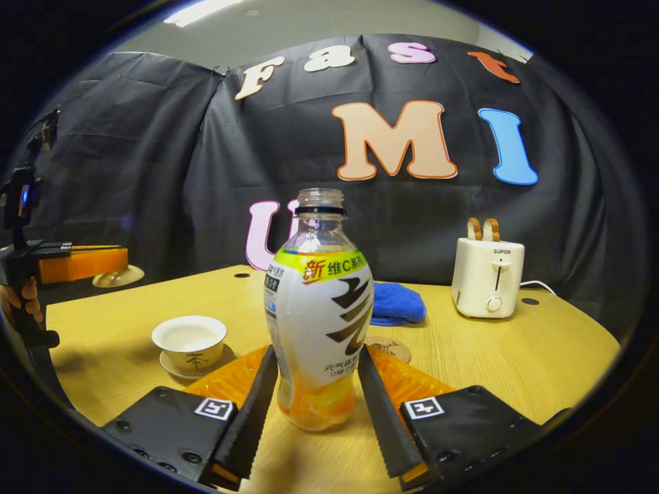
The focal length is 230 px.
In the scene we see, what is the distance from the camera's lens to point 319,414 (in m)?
0.110

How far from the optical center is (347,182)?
688 mm

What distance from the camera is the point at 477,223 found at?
387 mm

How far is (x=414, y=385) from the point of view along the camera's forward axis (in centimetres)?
8.6

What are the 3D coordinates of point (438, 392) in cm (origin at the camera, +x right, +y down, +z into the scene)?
(5.4, 7.9, 7.5)

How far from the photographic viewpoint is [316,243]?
0.105 meters

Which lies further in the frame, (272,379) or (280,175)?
(280,175)

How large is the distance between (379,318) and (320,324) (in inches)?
11.69

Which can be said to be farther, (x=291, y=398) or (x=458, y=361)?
(x=458, y=361)

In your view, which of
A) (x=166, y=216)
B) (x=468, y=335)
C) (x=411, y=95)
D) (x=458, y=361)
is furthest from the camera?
(x=166, y=216)

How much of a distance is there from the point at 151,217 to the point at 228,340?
2.588 feet

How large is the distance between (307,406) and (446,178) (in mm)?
655

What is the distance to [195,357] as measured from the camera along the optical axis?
0.153 metres

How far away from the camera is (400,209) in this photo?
2.038ft

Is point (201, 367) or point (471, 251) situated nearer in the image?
point (201, 367)

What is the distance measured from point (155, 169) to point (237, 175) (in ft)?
1.317

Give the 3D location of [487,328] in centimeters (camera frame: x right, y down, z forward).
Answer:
(27.8, 15.7, 28.7)

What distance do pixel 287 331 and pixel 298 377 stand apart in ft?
0.131

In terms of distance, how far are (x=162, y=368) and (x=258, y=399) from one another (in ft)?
0.690

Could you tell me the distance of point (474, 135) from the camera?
47.3 cm

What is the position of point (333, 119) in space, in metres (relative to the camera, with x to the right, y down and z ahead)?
(0.020, -0.508, 0.652)

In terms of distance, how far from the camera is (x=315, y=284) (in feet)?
0.313

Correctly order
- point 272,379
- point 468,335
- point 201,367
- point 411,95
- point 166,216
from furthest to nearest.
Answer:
point 166,216, point 411,95, point 468,335, point 201,367, point 272,379
